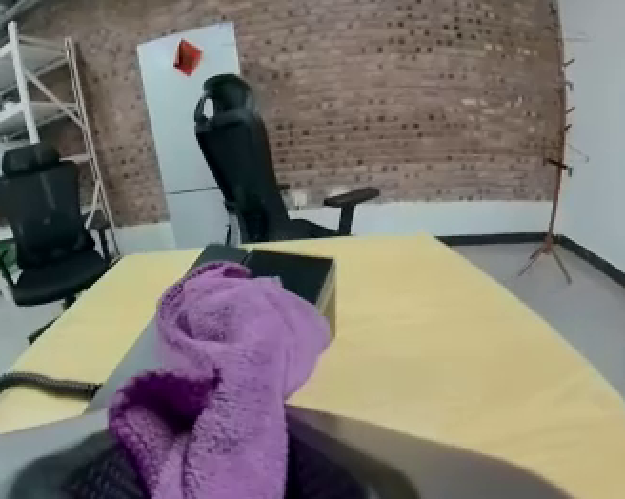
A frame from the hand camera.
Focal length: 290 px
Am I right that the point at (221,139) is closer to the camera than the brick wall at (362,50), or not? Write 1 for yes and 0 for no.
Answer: 1
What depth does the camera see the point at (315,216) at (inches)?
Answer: 86.6 in
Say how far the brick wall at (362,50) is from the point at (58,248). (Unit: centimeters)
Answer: 229.9 cm
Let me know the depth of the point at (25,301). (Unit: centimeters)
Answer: 84.2 cm
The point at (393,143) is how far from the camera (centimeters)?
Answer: 204.8 cm
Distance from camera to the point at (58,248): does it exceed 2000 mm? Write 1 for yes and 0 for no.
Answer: 0
